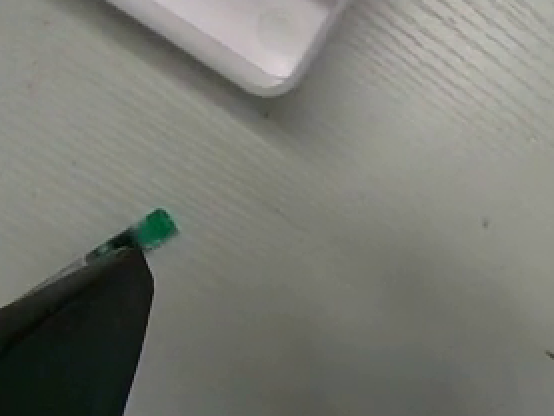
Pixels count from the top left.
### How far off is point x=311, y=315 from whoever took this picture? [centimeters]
27.0 cm, roughly.

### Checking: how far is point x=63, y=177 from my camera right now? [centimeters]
Its depth is about 27.2 cm.

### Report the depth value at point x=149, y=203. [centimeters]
That's 27.0 cm.

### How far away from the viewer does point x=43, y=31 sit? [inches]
Approximately 10.5 in.

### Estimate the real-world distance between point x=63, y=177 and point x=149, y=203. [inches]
Around 1.2 in.

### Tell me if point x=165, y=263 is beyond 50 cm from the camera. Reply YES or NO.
NO

